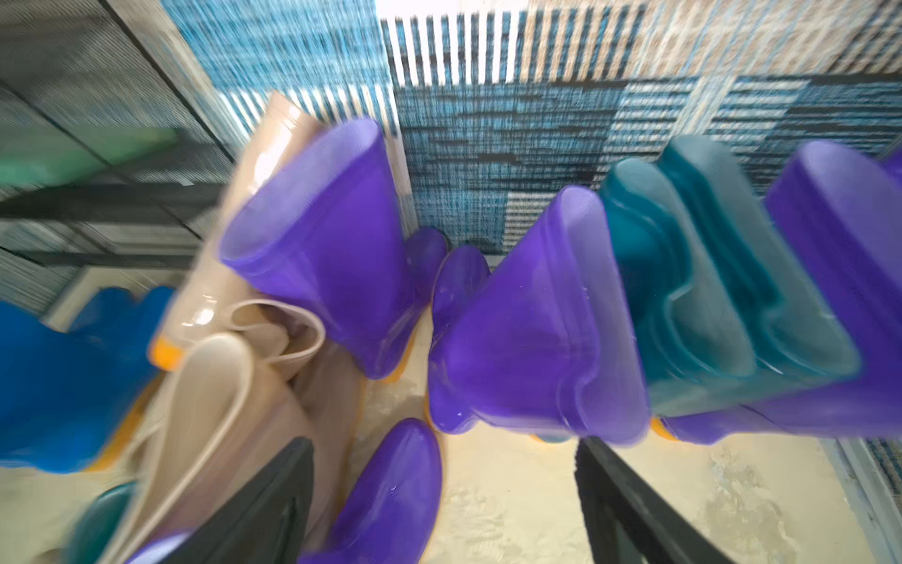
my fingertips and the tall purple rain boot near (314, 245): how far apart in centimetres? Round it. 19
